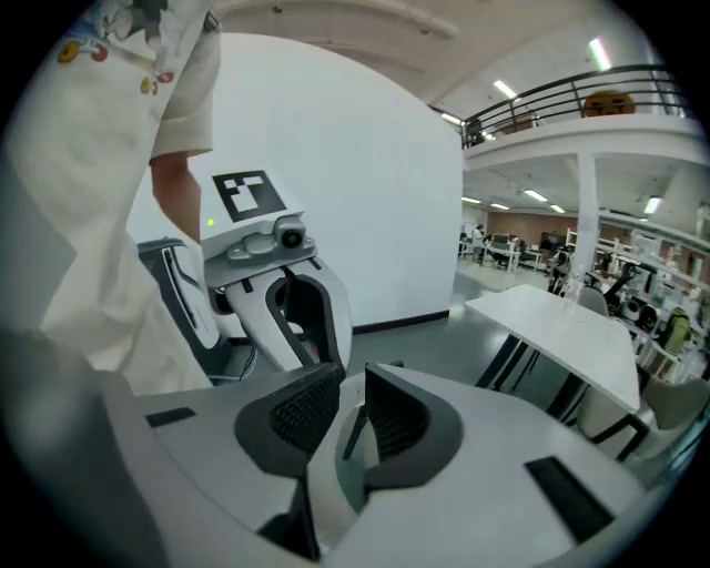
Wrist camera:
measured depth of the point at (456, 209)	147.4 centimetres.
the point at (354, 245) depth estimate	133.5 centimetres.
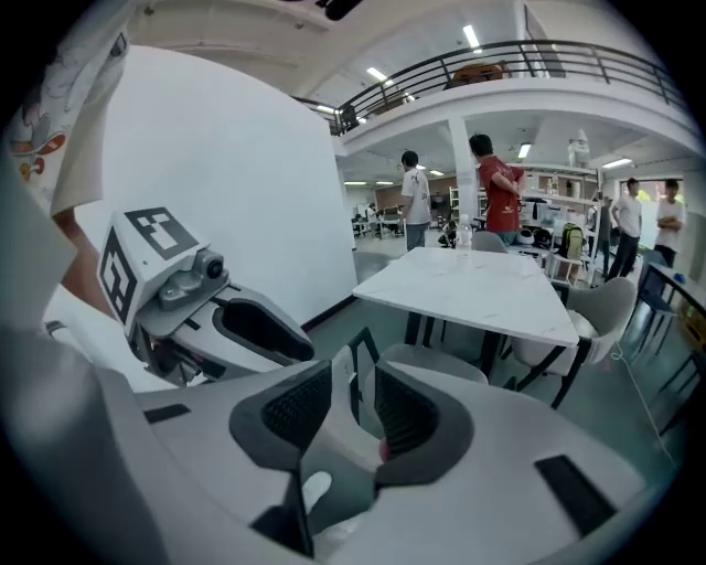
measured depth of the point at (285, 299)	139.1 centimetres.
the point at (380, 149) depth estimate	317.7 centimetres.
